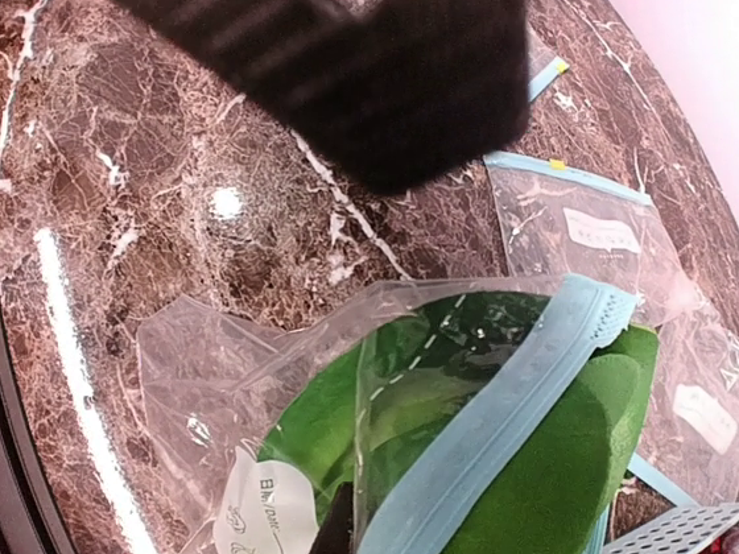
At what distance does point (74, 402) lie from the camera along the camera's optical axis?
0.193 m

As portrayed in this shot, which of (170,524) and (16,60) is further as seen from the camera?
(16,60)

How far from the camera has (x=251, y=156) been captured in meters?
0.262

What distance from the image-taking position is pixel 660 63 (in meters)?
0.482

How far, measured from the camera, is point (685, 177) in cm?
41.4

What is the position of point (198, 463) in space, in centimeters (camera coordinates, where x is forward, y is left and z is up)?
(20.6, 8.7, -9.5)

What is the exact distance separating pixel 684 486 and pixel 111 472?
425 mm

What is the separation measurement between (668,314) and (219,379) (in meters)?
0.348

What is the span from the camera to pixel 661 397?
0.309 metres

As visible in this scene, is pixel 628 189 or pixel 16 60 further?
pixel 628 189

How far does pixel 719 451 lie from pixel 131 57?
0.584 metres

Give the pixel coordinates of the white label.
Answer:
[247, 523]

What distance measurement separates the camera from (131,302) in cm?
21.7

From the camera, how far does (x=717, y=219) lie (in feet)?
1.371

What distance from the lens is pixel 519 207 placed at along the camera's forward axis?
1.025ft

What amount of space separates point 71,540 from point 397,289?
234 millimetres

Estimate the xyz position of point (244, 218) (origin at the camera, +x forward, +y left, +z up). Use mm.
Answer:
(250, 71, 33)

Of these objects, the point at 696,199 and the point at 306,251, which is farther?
the point at 696,199
